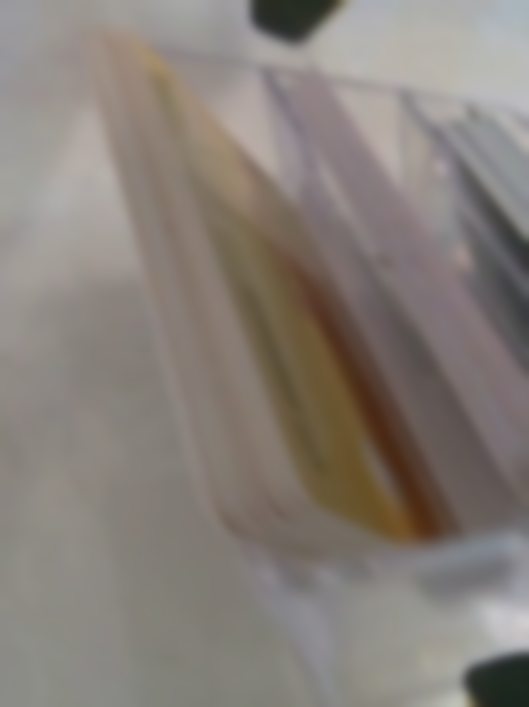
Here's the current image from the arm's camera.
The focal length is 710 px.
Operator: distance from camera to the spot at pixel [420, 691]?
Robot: 12.3 centimetres
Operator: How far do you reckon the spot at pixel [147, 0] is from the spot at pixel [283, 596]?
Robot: 24.2 centimetres
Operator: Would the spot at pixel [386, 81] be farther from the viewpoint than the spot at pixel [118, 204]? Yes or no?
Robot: yes
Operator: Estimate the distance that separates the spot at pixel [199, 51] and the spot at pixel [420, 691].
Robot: 22.1 centimetres
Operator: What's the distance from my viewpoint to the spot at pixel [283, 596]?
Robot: 12.9 centimetres
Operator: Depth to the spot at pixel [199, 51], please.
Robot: 25.4 centimetres
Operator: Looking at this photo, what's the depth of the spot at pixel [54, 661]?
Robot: 11.7 centimetres
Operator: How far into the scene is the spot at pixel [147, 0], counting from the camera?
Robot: 27.5 centimetres
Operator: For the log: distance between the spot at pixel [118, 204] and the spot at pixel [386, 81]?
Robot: 12.5 centimetres
